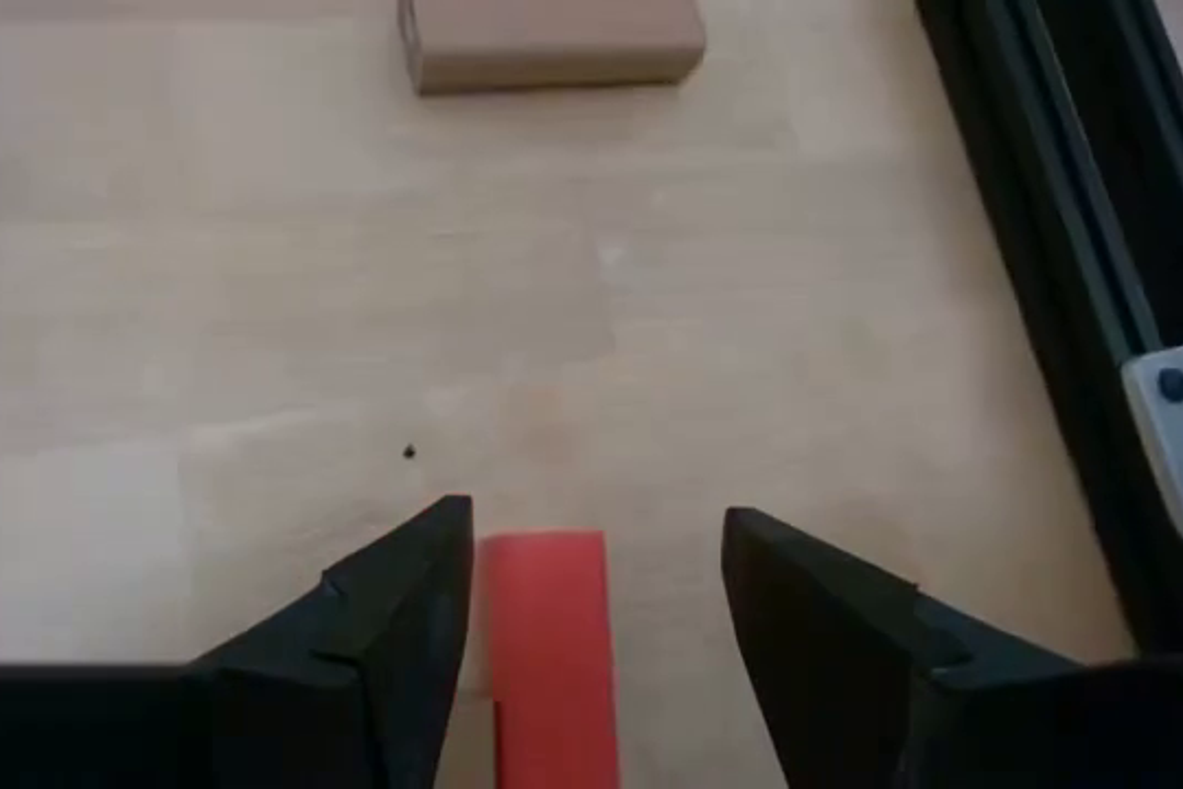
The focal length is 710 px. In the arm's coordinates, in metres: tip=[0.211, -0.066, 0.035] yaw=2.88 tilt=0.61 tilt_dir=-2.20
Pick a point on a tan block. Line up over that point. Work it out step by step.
Tan block: pixel (550, 36)
Where the gripper would land: (528, 527)
Offset right in the picture ≈ 0.005 m
Offset up in the picture ≈ 0.123 m
Picture right, in the arm's axes = (cos(yaw), sin(yaw)) = (cos(2.88), sin(2.88)) = (-0.966, 0.259)
Picture up, in the arm's axes = (-sin(yaw), cos(yaw)) = (-0.259, -0.966)
Move = offset right × picture right + offset up × picture up = 0.005 × (-0.966, 0.259) + 0.123 × (-0.259, -0.966) = (-0.037, -0.118) m
Target = tip + move = (0.211, -0.066) + (-0.037, -0.118) = (0.174, -0.184) m
Length of the move = √((-0.037)² + (-0.118)²) = 0.124 m
Already lined up (within 0.02 m)? 0.124 ≥ 0.02, so no
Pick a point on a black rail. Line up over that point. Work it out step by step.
Black rail: pixel (1054, 242)
Where the gripper would land: (528, 527)
Offset right in the picture ≈ 0.157 m
Offset up in the picture ≈ 0.083 m
Picture right, in the arm's axes = (cos(yaw), sin(yaw)) = (cos(2.88), sin(2.88)) = (-0.966, 0.259)
Picture up, in the arm's axes = (-sin(yaw), cos(yaw)) = (-0.259, -0.966)
Move = offset right × picture right + offset up × picture up = 0.157 × (-0.966, 0.259) + 0.083 × (-0.259, -0.966) = (-0.173, -0.040) m
Target = tip + move = (0.211, -0.066) + (-0.173, -0.040) = (0.038, -0.106) m
Length of the move = √((-0.173)² + (-0.040)²) = 0.178 m
Already lined up (within 0.02 m)? 0.178 ≥ 0.02, so no
